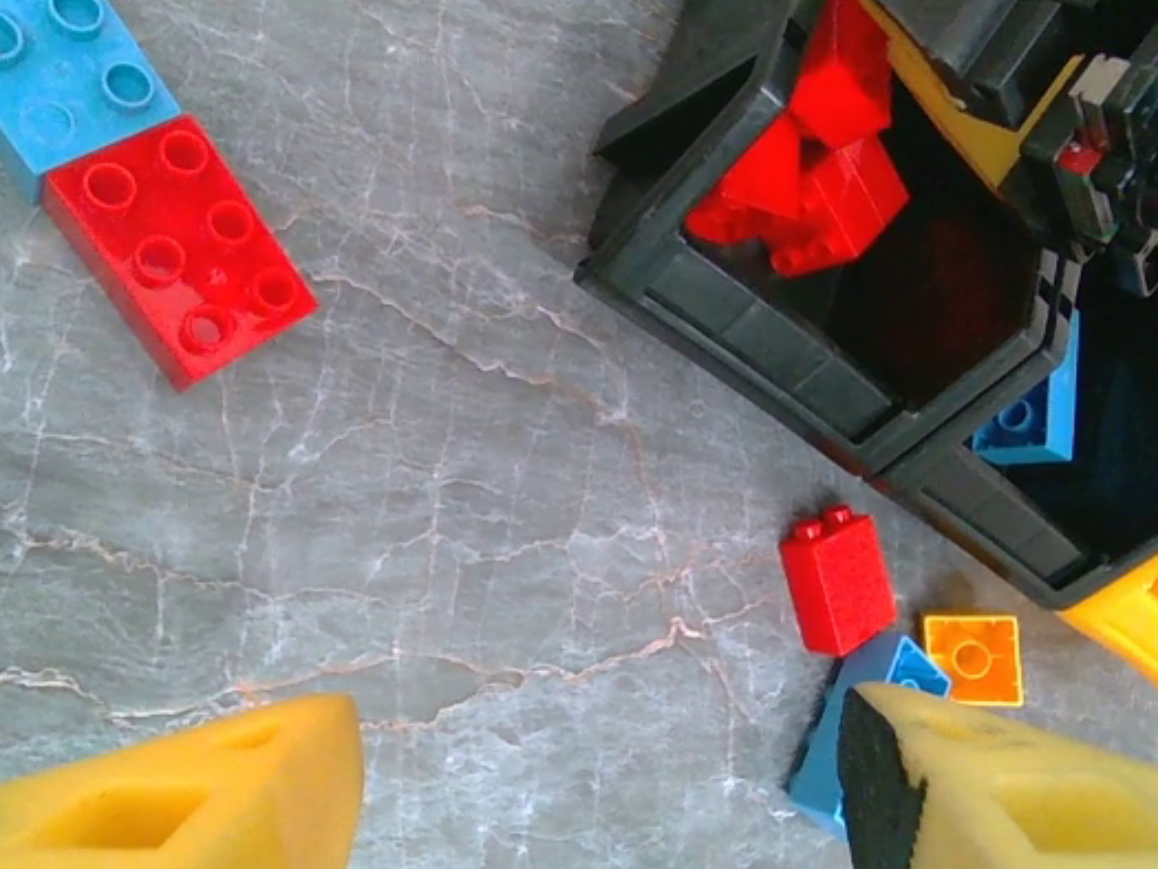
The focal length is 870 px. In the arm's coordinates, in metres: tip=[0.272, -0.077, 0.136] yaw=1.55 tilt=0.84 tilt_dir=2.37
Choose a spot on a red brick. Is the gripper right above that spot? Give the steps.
Red brick: pixel (179, 252)
Spot straight below the gripper: (263, 627)
Offset right in the image: about -0.025 m
Offset up in the image: about 0.078 m
Image right, in the arm's axes = (cos(yaw), sin(yaw)) = (cos(1.55), sin(1.55)) = (0.021, 1.000)
Image up, in the arm's axes = (-sin(yaw), cos(yaw)) = (-1.000, 0.021)
Move = offset right * image right + offset up * image up = -0.025 * (0.021, 1.000) + 0.078 * (-1.000, 0.021) = (-0.079, -0.023) m
Goal = tip + move = (0.272, -0.077) + (-0.079, -0.023) = (0.193, -0.100) m
Distance to move = sqrt((-0.079)^2 + (-0.023)^2) = 0.082 m
Lined up (within 0.02 m)? 0.082 >= 0.02, so no
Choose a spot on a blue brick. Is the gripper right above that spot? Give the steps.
Blue brick: pixel (1035, 417)
Spot straight below the gripper: (263, 627)
Offset right in the image: about 0.283 m
Offset up in the image: about 0.060 m
Image right, in the arm's axes = (cos(yaw), sin(yaw)) = (cos(1.55), sin(1.55)) = (0.021, 1.000)
Image up, in the arm's axes = (-sin(yaw), cos(yaw)) = (-1.000, 0.021)
Move = offset right * image right + offset up * image up = 0.283 * (0.021, 1.000) + 0.060 * (-1.000, 0.021) = (-0.054, 0.284) m
Goal = tip + move = (0.272, -0.077) + (-0.054, 0.284) = (0.218, 0.207) m
Distance to move = sqrt((-0.054)^2 + 0.284^2) = 0.289 m
Lined up (within 0.02 m)? 0.289 >= 0.02, so no
